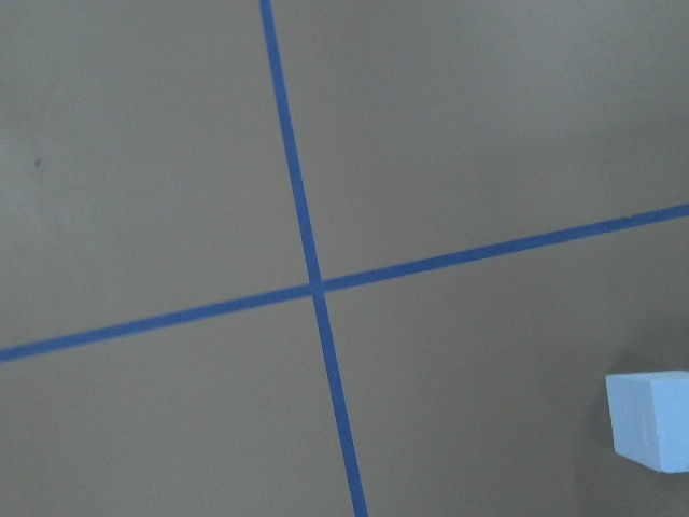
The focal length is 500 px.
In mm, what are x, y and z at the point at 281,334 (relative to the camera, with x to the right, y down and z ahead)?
(-52, 61, 412)

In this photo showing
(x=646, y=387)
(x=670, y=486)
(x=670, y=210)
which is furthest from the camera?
(x=670, y=210)

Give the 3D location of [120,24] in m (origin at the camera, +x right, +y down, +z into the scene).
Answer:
(-0.205, -0.216, 0.455)

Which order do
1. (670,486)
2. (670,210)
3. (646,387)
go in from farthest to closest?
(670,210)
(670,486)
(646,387)

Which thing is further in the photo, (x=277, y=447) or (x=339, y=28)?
(x=339, y=28)

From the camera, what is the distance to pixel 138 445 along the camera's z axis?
15.67 inches

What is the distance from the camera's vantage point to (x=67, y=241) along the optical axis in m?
0.424

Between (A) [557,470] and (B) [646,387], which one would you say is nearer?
(B) [646,387]

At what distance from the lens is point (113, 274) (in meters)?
0.420

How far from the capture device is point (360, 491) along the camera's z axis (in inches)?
15.42

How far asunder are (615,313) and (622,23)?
0.265m

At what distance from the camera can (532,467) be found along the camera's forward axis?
394 mm

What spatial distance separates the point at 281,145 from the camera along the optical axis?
0.437 metres

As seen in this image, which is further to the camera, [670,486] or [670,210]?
[670,210]

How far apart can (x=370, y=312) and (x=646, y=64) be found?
0.334m

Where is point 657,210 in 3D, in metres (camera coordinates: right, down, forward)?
(0.268, -0.043, 0.427)

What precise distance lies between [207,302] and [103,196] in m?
0.130

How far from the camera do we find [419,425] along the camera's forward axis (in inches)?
15.73

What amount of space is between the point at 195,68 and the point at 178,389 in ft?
0.918

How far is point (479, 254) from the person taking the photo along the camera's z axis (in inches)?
16.59

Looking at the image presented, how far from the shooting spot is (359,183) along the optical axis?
0.431 metres

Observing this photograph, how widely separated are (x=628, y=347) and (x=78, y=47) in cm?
54.5

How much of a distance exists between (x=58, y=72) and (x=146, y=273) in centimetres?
20.3
